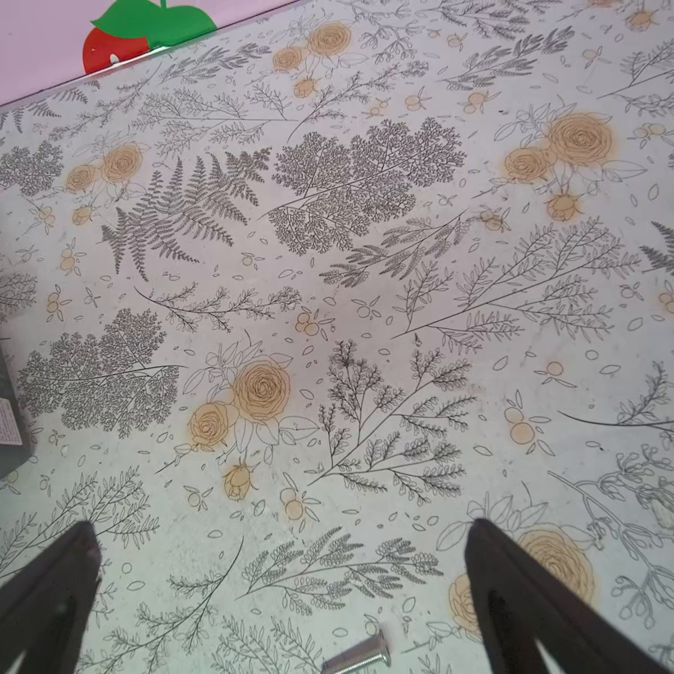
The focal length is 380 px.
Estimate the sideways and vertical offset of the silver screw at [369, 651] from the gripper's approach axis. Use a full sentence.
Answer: In the end effector's frame, pointing the fingers straight at the silver screw at [369, 651] calls for a shift of 4.5 cm to the right and 14.1 cm down.
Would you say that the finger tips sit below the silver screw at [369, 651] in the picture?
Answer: No.
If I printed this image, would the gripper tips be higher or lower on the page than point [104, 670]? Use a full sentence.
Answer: The gripper tips are higher in the image.
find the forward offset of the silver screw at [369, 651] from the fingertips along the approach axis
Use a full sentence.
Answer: Along the tool axis, the silver screw at [369, 651] sits beyond the tool tip by 4.5 cm.
